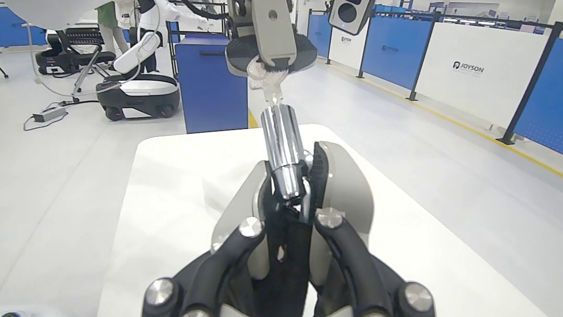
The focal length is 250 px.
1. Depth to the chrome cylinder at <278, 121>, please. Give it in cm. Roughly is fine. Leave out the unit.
12
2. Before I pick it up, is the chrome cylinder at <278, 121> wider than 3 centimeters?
no
